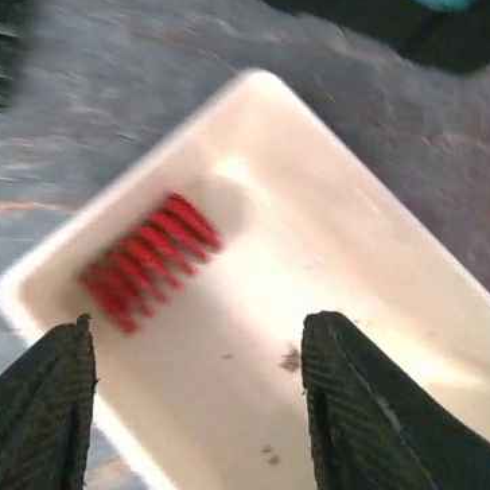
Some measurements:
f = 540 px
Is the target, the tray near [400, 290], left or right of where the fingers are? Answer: right
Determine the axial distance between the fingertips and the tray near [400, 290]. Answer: about 3.5 inches
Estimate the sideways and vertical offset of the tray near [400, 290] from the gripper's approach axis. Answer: right by 3.3 inches / down by 2.2 inches
